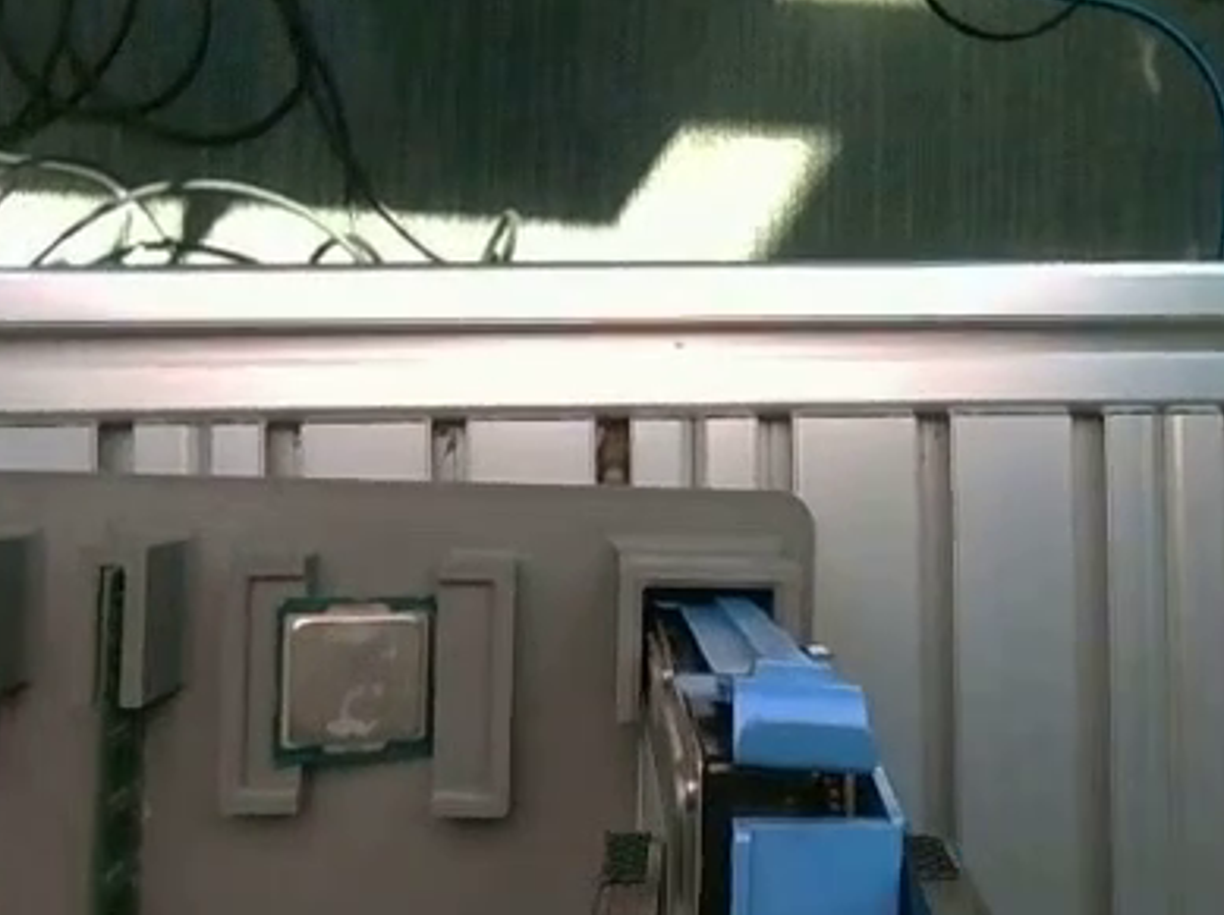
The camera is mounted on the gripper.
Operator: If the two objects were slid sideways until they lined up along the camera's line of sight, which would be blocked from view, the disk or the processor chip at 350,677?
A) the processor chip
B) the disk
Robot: A
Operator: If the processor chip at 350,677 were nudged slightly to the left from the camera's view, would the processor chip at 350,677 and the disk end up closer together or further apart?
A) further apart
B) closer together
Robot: A
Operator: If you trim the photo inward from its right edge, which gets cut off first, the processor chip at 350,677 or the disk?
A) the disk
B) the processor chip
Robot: A
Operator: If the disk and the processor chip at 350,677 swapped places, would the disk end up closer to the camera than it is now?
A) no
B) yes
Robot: A
